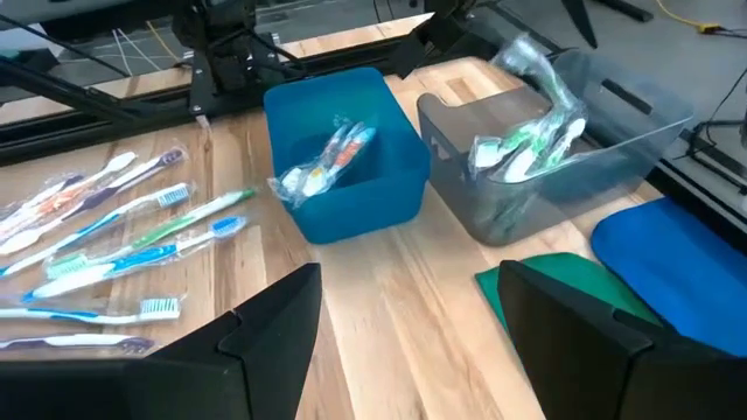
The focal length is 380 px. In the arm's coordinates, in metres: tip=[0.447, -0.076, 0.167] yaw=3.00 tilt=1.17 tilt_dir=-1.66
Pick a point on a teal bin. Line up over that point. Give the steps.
Teal bin: at (344, 139)
Going straight down, the gripper lands: below the picture
Error right in the picture ~ -0.063 m
Error up in the picture ~ 0.267 m
Picture right, in the arm's axes = (cos(yaw), sin(yaw)) = (cos(3.00), sin(3.00)) = (-0.990, 0.141)
Picture up, in the arm's axes = (-sin(yaw), cos(yaw)) = (-0.141, -0.990)
Move = error right * picture right + error up * picture up = -0.063 * (-0.990, 0.141) + 0.267 * (-0.141, -0.990) = (0.025, -0.273) m
New position = tip + move = (0.447, -0.076) + (0.025, -0.273) = (0.472, -0.349) m
Distance to move = sqrt(0.025**2 + (-0.273)**2) = 0.274 m
Lined up to begin with (within 0.02 m)? 0.274 >= 0.02, so no
